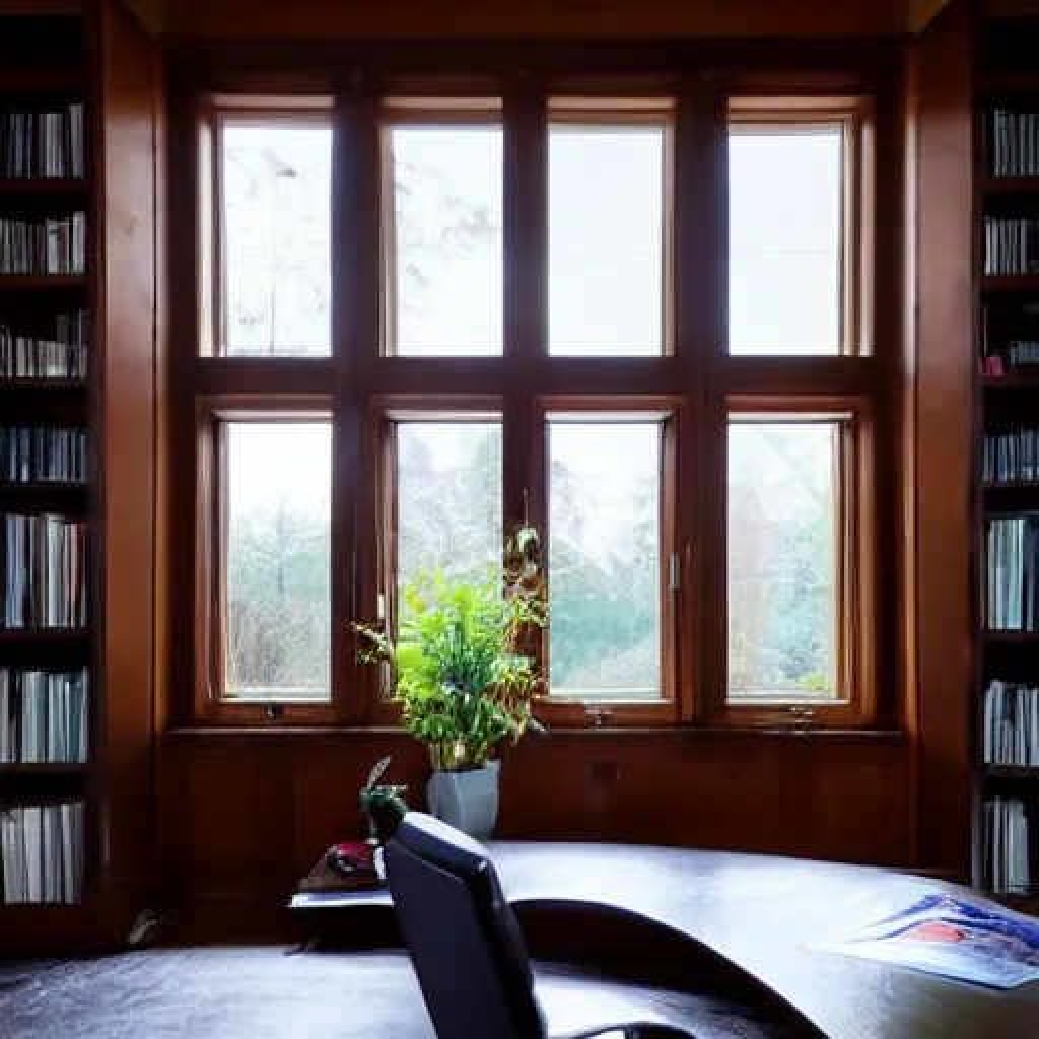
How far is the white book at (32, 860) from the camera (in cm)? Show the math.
Edges: (32, 806), (33, 902)
Real span ≈ 31.5 cm
Span in pixels = √((33 − 32)² + (902 − 806)²) = 96 px
Focal length ≈ 1000 px
Depth = focal length × real span ÷ span in pixels = 1000 × 31.5 ÷ 96 = 328.1 cm
